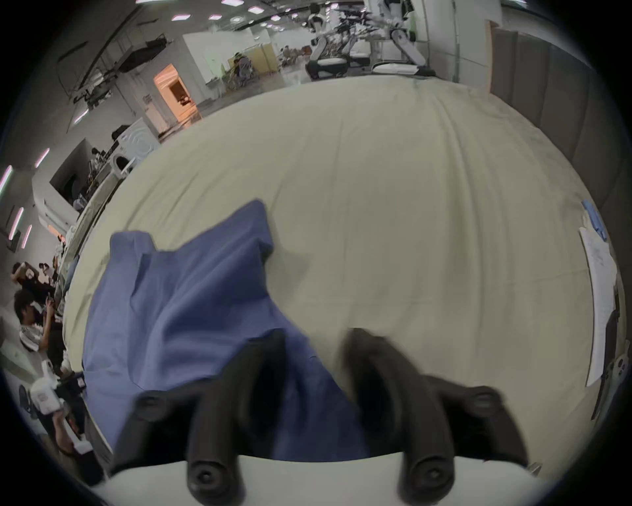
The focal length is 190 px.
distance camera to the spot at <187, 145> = 41.4 centimeters
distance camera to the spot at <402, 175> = 16.2 centimeters
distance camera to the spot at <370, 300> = 11.5 centimeters
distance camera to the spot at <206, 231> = 18.0 centimeters
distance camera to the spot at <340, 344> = 11.1 centimeters
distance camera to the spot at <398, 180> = 16.0 centimeters
